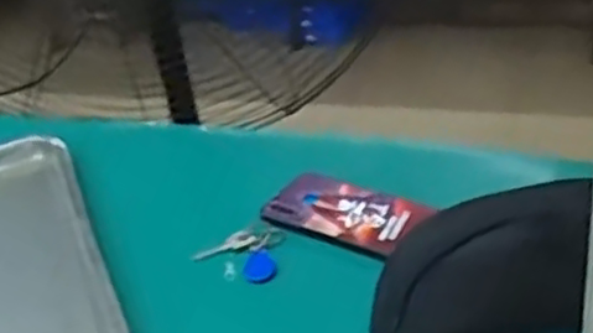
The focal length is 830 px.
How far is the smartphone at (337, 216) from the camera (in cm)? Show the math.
Edge pixels: (260, 217), (435, 209)
Real size parallel to the image plane ≈ 15.6 cm
Size in pixels = √((435 − 260)² + (217 − 209)²) = 175 px
Distance from the camera = focal length × real size ÷ size in pixels = 830 × 15.6 ÷ 175 = 74.0 cm
